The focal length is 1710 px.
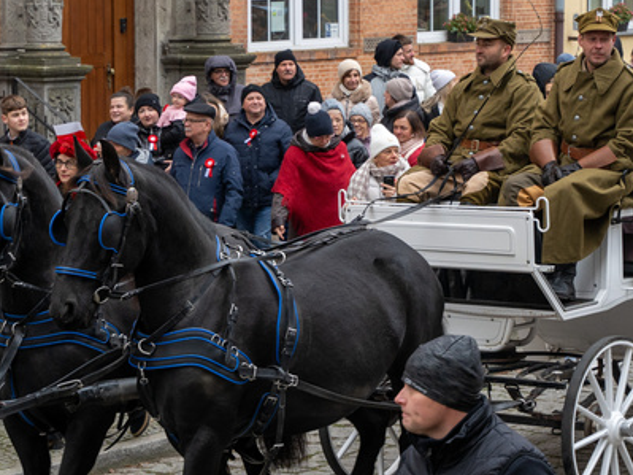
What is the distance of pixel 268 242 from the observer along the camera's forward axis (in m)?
8.01

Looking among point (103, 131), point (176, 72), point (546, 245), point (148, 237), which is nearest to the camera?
point (148, 237)

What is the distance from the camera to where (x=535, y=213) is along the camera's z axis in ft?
27.4

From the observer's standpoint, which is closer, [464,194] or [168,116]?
[464,194]

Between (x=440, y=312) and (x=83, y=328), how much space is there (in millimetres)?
1803

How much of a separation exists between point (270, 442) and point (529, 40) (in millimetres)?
17234

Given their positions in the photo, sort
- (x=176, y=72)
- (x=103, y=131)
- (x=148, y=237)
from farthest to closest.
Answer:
(x=176, y=72) → (x=103, y=131) → (x=148, y=237)

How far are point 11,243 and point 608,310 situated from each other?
128 inches

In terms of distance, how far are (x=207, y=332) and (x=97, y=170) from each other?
31.8 inches

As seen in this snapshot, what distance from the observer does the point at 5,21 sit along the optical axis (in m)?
17.1

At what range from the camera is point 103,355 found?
24.1 feet

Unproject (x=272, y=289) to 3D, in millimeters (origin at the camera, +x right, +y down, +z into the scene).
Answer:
(-191, 225, 7357)

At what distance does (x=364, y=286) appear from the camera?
7.79 meters

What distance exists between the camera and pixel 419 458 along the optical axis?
4669 mm

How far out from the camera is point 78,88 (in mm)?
17352

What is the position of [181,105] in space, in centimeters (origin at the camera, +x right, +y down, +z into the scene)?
(-111, -108, 1405)

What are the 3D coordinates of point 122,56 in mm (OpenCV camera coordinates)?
(-2135, -1996, 18827)

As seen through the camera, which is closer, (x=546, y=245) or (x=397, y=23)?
(x=546, y=245)

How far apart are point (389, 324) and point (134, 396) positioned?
1.27m

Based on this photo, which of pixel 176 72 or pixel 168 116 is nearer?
pixel 168 116

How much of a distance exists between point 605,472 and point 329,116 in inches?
143

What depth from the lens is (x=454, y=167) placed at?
9083 millimetres

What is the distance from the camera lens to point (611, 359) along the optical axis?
8541 millimetres
